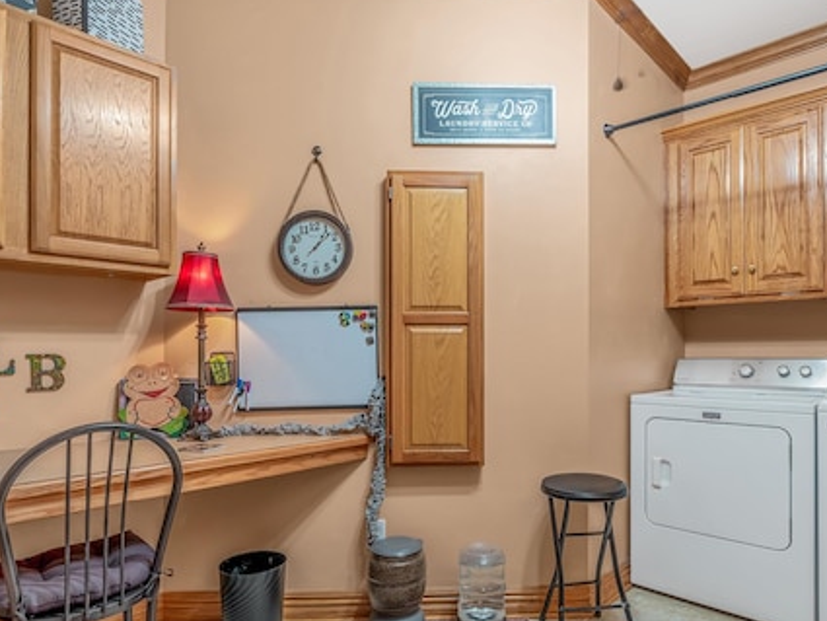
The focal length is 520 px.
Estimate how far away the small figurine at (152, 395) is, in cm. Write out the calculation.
Opposite edges: (115, 410), (188, 410)
True span ≈ 29.4 cm
Span in the image = 188 − 115 = 73 px
Distance = focal length × true span ÷ span in the image = 520 × 29.4 ÷ 73 = 209.4 cm
